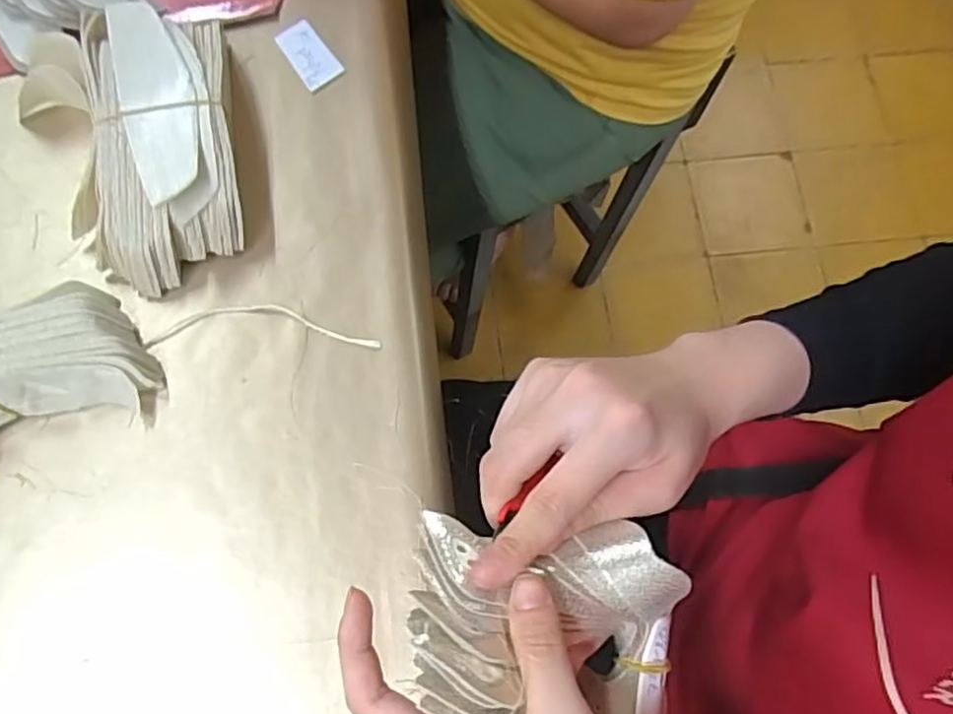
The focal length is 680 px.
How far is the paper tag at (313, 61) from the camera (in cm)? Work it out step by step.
Edges: (287, 27), (329, 84)
Actual span ~ 5.1 cm
Span in pixels = sqrt((329 - 287)**2 + (84 - 27)**2) = 71 px
Depth = focal length * actual span / span in pixels = 680 * 5.1 / 71 = 48.8 cm
